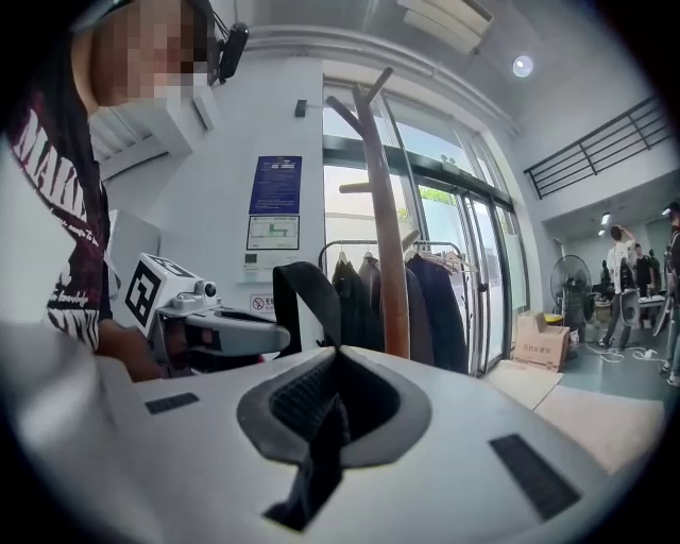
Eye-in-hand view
What distance is pixel 447,190 from the camera at? Give it in m. No need to be exact. Tell me briefly.
The camera is 1.6 meters from pixel 447,190.
What distance is pixel 441,284 from the camera at? Give it in m. No need to be exact. Tell me briefly.
The camera is 0.7 meters from pixel 441,284.
What distance is pixel 360,151 from the camera at? Give it in m. No need to be exact. Tell me briefly.
The camera is 1.3 meters from pixel 360,151.
What distance is pixel 209,166 from the camera at? Give it in m. No need to be exact. Tell me briefly.
The camera is 0.8 meters from pixel 209,166.
What distance is pixel 361,151 from the camera at? Give it in m. No need to be exact. Tell me briefly.
The camera is 1.3 meters from pixel 361,151.
What distance is pixel 398,241 from the camera at? Give it in m. No need to be exact. Tell me briefly.
The camera is 0.2 meters from pixel 398,241.
If I'm looking through this camera, how far away is pixel 424,142? Give it in m. No need to be exact. Tell me briefly.
That's 1.8 meters.
Length of the straight line joining pixel 424,142 and pixel 447,190? Give it in m. No need to be exact. Tell me briefly.
approx 0.8 meters
